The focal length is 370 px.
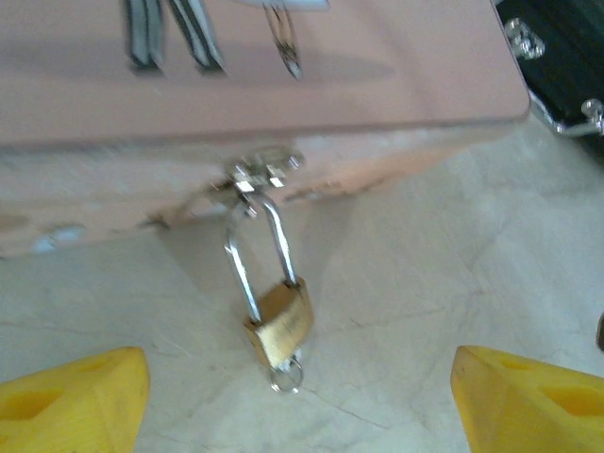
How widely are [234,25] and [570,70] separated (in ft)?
0.981

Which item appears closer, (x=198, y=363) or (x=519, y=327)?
(x=198, y=363)

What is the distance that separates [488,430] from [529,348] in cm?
20.0

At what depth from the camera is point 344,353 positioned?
180 mm

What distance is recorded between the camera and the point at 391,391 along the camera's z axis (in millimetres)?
187

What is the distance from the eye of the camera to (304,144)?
9.5 cm

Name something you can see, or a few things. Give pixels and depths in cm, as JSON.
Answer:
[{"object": "pink metal box", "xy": [396, 75], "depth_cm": 11.7}, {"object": "small brass padlock", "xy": [278, 326], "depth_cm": 14.0}]

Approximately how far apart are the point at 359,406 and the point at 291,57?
0.156 metres

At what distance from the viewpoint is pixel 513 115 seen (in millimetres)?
140

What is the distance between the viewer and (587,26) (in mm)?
253

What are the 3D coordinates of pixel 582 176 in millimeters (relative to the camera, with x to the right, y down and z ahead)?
(257, -46, 329)

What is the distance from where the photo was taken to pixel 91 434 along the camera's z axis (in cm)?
7.0

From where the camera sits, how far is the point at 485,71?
5.49 inches

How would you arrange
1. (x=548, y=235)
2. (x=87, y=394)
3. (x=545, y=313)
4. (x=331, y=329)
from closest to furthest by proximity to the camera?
(x=87, y=394) < (x=331, y=329) < (x=545, y=313) < (x=548, y=235)

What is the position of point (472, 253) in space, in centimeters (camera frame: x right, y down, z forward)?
(11.4, 1.7, 23.9)

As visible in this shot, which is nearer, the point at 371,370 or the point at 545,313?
the point at 371,370

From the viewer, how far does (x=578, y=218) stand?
0.308 meters

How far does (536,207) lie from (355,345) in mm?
201
